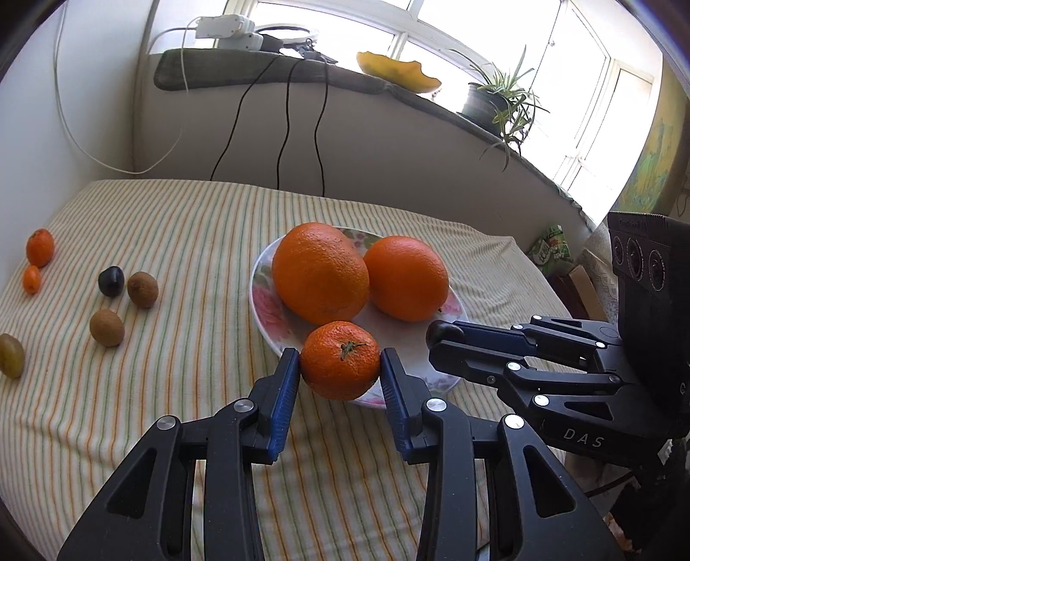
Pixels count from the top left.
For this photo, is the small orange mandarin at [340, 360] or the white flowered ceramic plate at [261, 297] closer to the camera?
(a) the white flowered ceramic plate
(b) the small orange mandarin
b
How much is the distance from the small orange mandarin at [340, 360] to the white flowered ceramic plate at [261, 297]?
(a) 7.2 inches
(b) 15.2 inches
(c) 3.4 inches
c
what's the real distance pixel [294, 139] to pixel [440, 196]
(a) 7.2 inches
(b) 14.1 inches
b
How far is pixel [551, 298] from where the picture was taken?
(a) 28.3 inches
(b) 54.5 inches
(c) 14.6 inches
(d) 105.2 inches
c
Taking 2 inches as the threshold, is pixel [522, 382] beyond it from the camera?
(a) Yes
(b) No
a
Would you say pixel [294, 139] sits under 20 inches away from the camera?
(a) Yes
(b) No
a
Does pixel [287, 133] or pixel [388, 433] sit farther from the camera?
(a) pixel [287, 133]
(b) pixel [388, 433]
a
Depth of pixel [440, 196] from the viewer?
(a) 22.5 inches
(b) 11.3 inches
a
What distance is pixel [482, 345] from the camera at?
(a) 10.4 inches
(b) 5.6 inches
b
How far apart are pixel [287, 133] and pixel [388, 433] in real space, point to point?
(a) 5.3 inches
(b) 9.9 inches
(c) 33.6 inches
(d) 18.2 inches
d
